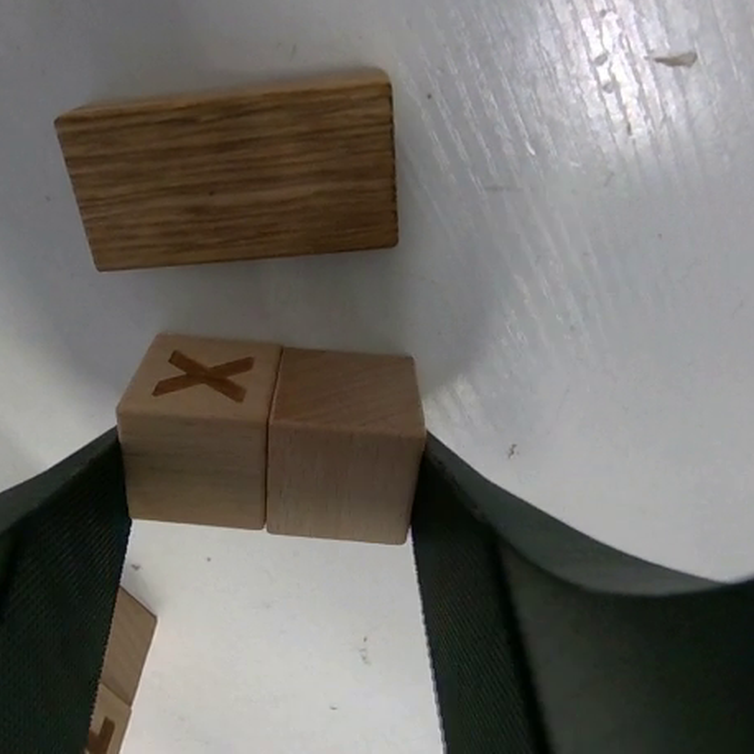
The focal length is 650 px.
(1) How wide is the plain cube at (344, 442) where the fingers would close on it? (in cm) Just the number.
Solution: 3.0
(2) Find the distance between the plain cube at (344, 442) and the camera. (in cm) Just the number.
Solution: 12.5
